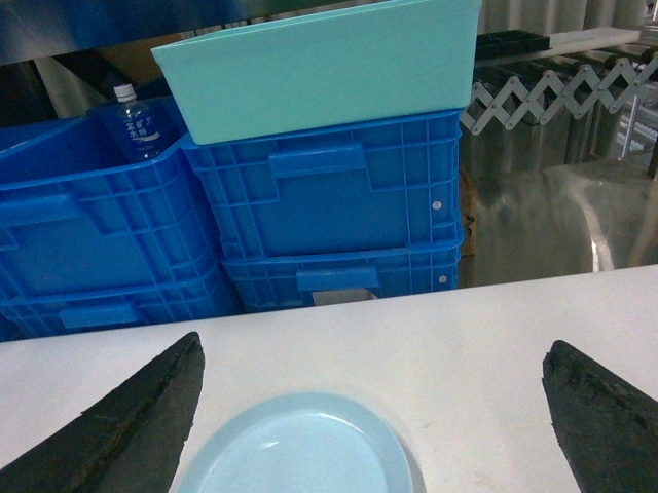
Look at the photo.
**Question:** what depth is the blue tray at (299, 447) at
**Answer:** 35.6 cm

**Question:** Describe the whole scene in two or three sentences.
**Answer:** A pale, round plate rests on a white tabletop between two dark gripper fingers. Behind the table are blue plastic crates, with a light green box-like object on top of them. Further back on the right there is a grey floor and a zigzag metal lattice.

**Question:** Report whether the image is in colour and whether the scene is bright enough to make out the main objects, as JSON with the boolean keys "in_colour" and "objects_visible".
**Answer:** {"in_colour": true, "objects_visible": true}

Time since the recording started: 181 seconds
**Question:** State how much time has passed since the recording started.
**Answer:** 181 seconds have passed since the recording started.

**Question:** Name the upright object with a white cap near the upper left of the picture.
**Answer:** A clear plastic bottle

